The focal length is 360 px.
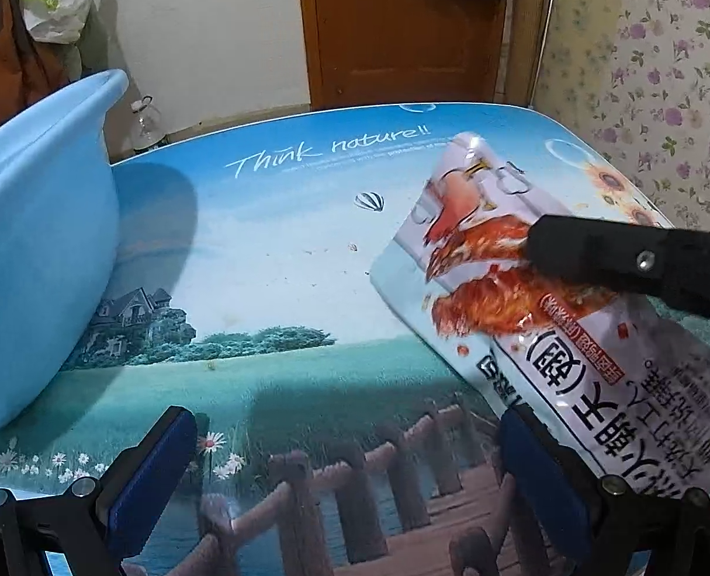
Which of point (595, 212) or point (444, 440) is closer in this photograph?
point (444, 440)

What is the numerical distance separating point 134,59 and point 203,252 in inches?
59.20

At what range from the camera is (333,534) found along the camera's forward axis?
91 millimetres

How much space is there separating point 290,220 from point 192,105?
1.50 metres

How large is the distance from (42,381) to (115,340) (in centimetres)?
4.3

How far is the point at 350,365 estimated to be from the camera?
5.14 inches

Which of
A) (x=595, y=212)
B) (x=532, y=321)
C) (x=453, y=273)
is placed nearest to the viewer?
(x=532, y=321)

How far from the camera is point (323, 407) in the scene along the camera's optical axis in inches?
4.72

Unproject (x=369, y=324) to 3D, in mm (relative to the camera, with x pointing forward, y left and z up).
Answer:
(142, -6, -15)

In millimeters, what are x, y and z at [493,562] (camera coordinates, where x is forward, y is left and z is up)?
(81, -44, -84)

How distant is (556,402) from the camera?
3.88 inches

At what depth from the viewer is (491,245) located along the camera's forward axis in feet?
0.38

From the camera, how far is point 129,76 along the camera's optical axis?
108.2 centimetres

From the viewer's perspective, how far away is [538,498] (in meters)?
0.07

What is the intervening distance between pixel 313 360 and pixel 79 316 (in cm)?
10.7

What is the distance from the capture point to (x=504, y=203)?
0.11 meters

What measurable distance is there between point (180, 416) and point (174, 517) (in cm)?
3.9

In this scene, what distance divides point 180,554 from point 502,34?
1893 mm

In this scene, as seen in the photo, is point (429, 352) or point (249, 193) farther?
point (249, 193)

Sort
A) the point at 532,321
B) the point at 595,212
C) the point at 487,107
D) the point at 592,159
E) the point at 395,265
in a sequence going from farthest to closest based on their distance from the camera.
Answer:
the point at 487,107
the point at 592,159
the point at 595,212
the point at 395,265
the point at 532,321

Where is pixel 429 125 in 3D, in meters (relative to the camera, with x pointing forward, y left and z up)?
(0.267, -0.061, 0.133)

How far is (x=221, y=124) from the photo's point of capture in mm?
1391

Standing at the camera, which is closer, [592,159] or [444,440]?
[444,440]
